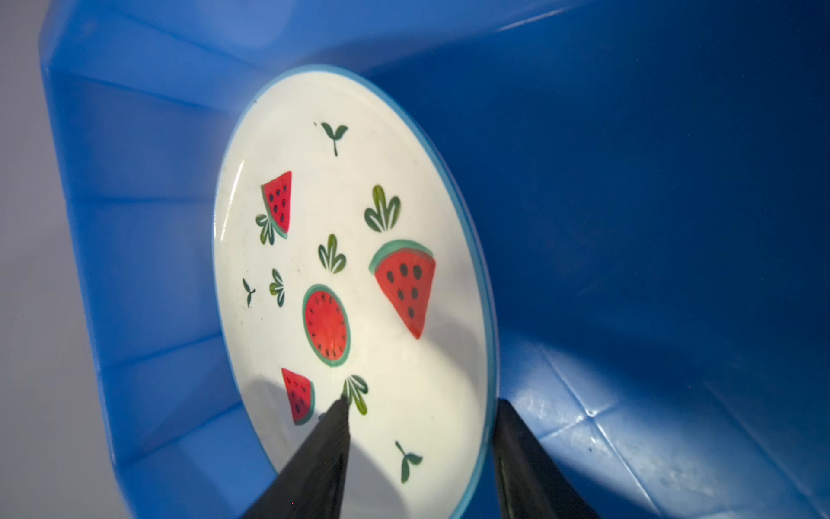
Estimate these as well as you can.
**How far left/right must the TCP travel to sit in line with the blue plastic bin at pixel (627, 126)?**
My estimate is 6.6 cm to the right.

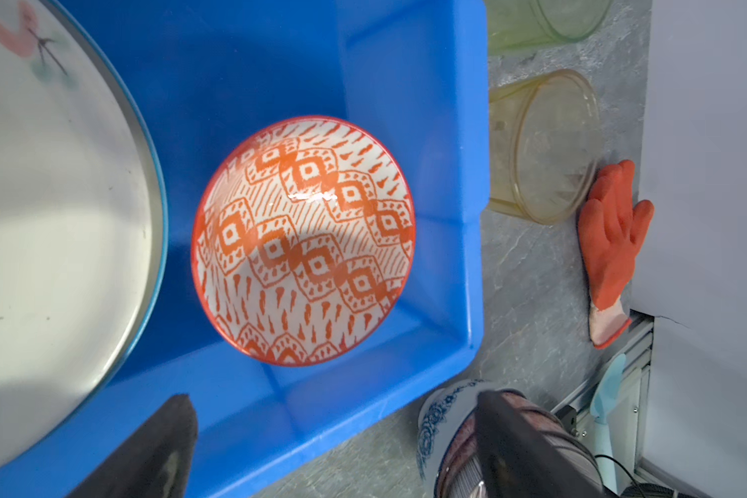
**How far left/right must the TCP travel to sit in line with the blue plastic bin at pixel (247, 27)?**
My estimate is 4.3 cm to the left.

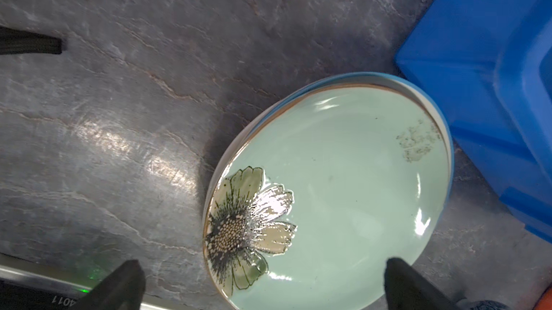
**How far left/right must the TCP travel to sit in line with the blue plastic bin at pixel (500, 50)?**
My estimate is 13.2 cm to the right.

